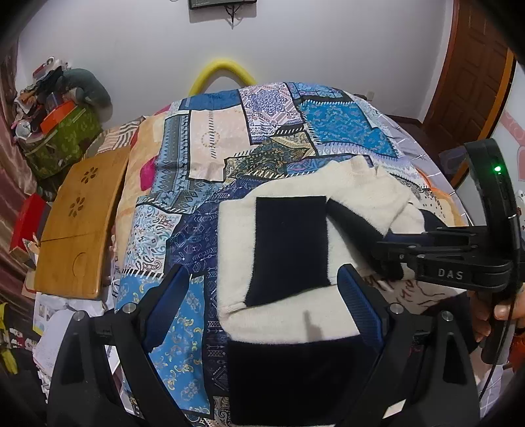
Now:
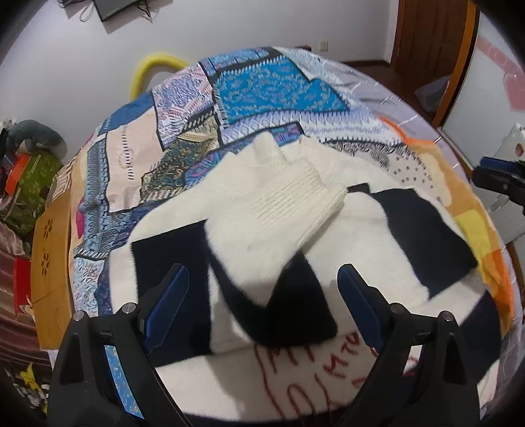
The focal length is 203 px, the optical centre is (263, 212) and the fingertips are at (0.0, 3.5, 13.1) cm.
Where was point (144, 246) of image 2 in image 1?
[268, 203]
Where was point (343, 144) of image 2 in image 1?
[397, 177]
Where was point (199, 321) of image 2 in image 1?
[318, 261]
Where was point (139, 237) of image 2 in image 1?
[263, 195]
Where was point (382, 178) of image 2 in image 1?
[418, 204]
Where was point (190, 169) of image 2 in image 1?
[289, 164]
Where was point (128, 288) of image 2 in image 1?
[244, 233]
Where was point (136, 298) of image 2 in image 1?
[253, 243]
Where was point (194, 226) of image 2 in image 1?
[317, 198]
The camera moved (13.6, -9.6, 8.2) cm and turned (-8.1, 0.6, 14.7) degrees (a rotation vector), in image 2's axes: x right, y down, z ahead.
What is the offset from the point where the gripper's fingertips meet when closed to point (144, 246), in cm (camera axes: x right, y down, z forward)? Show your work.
Match in image 1: (268, 203)
Lens distortion: too large to triangulate
Depth by eye ~ 20.4 cm
Right of the camera ~ -13.8 cm
Down from the camera ~ 4.0 cm
Offset = (right, down, depth) - fingertips = (-13.8, 4.0, 20.4) - (0.0, 3.5, 13.1) = (-13.8, 0.5, 7.3) cm
Between the fingers? no
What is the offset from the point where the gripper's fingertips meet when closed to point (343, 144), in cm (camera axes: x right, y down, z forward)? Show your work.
Match in image 1: (397, 177)
Lens distortion: too large to triangulate
Depth by eye ~ 26.5 cm
Right of the camera ~ 11.7 cm
Down from the camera ~ -9.8 cm
Offset = (right, down, depth) - fingertips = (11.7, -9.8, 26.5) - (0.0, 3.5, 13.1) = (11.7, -13.3, 13.4) cm
Between the fingers? no
